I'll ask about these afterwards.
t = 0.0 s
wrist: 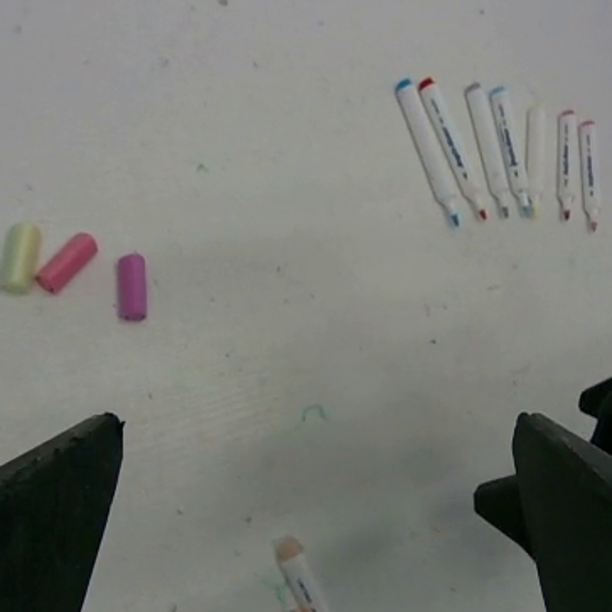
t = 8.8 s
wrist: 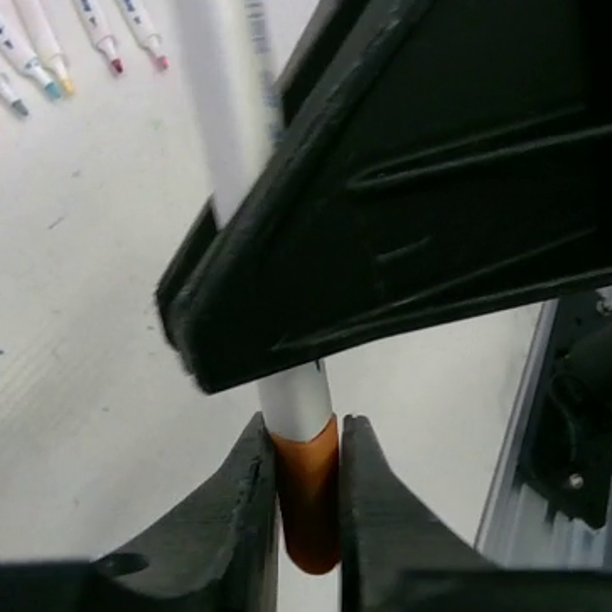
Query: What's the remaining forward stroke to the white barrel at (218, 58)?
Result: approximately 0.6 cm
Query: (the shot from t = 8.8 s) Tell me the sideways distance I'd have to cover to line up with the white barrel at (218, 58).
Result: 1.2 cm left
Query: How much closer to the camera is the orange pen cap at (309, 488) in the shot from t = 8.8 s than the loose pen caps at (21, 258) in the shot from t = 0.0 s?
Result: 17.4 cm
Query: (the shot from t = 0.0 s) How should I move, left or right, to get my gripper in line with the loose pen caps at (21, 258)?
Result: left
